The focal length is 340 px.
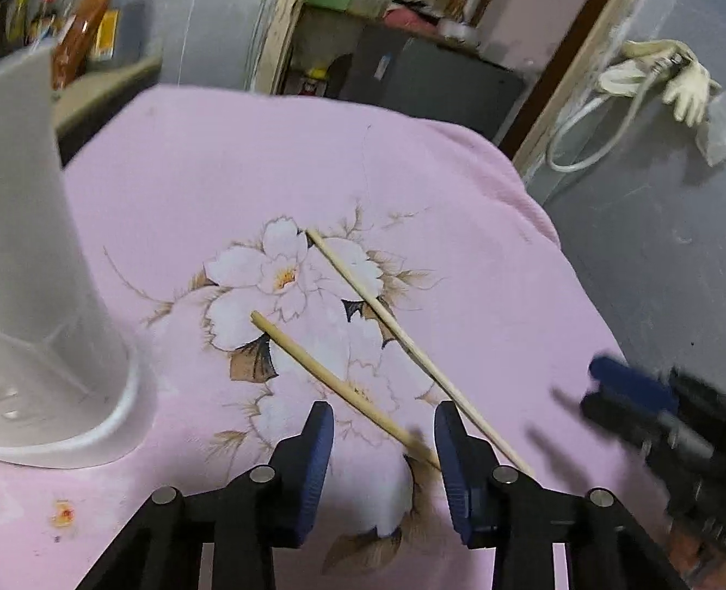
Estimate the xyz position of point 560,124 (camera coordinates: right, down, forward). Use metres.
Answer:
(0.499, -0.459, 0.674)

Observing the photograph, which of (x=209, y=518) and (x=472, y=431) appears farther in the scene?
(x=472, y=431)

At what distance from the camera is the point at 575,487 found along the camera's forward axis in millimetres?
139

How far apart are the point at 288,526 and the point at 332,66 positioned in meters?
1.761

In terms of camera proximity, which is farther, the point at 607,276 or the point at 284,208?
the point at 607,276

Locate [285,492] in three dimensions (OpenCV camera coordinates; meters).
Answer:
(-0.020, 0.049, 0.071)

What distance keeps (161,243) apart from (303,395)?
121mm

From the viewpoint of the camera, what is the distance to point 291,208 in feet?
0.701

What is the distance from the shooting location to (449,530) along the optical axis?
4.38 inches

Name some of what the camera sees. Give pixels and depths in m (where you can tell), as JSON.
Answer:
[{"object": "white utensil holder", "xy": [14, 286]}, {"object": "hose", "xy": [656, 68]}, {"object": "pink flowered cloth", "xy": [270, 177], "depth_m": 0.231}]

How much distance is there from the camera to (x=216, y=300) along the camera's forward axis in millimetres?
152

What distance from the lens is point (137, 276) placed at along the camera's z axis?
5.79 inches

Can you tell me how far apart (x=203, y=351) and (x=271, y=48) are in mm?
651

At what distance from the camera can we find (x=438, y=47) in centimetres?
81.9

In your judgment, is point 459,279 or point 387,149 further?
point 387,149

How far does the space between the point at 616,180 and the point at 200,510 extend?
3.164 ft

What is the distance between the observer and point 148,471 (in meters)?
0.094

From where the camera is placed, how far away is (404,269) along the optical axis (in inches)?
8.33
